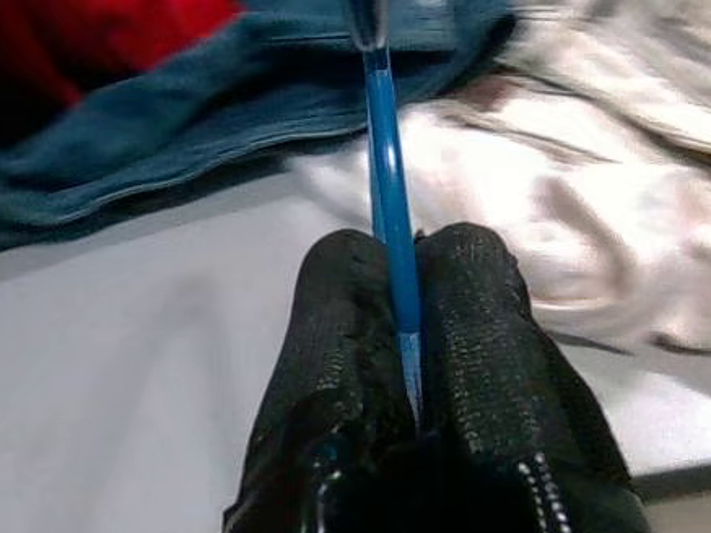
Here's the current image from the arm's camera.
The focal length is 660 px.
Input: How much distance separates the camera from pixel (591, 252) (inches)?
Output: 8.4 inches.
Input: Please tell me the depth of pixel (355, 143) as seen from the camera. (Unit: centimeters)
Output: 30.9 centimeters.
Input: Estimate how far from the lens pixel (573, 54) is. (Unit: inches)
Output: 11.6 inches.
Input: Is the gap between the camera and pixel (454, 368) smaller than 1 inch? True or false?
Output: False.
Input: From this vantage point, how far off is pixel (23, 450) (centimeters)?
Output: 21.1 centimeters.
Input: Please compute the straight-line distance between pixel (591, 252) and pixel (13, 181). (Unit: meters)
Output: 0.244 meters.
